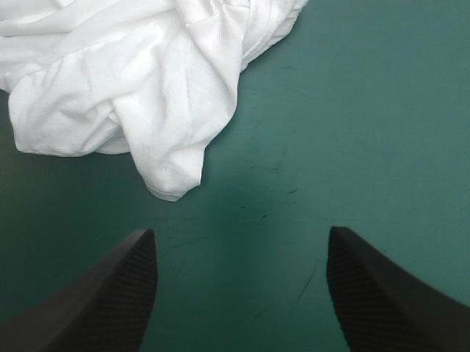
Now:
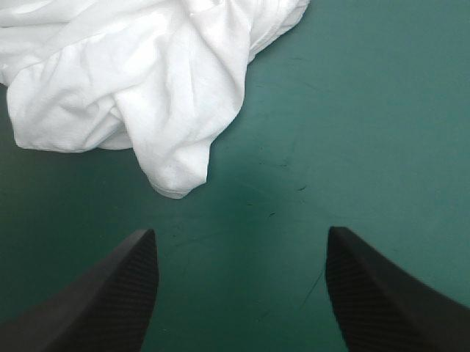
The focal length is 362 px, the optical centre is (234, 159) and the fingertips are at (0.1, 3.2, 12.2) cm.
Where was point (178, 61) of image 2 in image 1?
[174, 68]
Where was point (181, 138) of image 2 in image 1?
[177, 141]
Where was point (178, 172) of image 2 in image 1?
[173, 174]
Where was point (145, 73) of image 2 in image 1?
[143, 80]
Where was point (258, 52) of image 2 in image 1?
[251, 61]
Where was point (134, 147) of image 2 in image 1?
[131, 150]
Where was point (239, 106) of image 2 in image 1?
[232, 111]
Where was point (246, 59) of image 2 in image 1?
[239, 66]
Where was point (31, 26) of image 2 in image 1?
[34, 36]
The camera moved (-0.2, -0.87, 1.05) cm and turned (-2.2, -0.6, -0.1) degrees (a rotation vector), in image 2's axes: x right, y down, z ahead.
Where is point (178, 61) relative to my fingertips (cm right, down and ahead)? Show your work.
Same point in image 1: (174, 68)
Lens distortion: small
With the camera's turn undone = (174, 68) rotated by (2.2, 0.6, 0.1) degrees = (177, 53)
Disparity in y = 53 - 61 = -8 px, too small to triangulate
Estimated depth ≈ 26.1 cm
Right of the camera = (x - centre x) × depth / focal length = (178 - 234) × 26.1 / 362 = -4.0 cm
Down from the camera = (y - centre y) × depth / focal length = (61 - 159) × 26.1 / 362 = -7.1 cm
From the fingertips = (right, down, depth) - fingertips = (-4.0, -7.1, 26.1) - (0.1, 3.2, 12.2) = (-4.1, -10.3, 13.9) cm
Between the fingers? no
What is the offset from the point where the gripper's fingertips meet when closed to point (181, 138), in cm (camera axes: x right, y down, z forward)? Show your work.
Same point in image 1: (177, 141)
Lens distortion: small
With the camera's turn undone = (177, 141) rotated by (2.2, 0.6, 0.1) degrees = (181, 127)
Disparity in y = 127 - 138 = -11 px
Pixels from centre = 127 - 159 = -32 px
Depth = (focal length × move down - pixels from centre × move ahead) / disparity = (362 × (-0.87) - (-32) × 1.05) / (-11) = (-314.94 - (-33.6)) / (-11) = -281.34 / (-11) = 25.6 cm
Right of the camera = (x - centre x) × depth / focal length = (181 - 234) × 25.6 / 362 = -3.7 cm
Down from the camera = (y - centre y) × depth / focal length = (138 - 159) × 25.6 / 362 = -1.5 cm
From the fingertips = (right, down, depth) - fingertips = (-3.7, -1.5, 25.6) - (0.1, 3.2, 12.2) = (-3.8, -4.7, 13.4) cm
Between the fingers? no
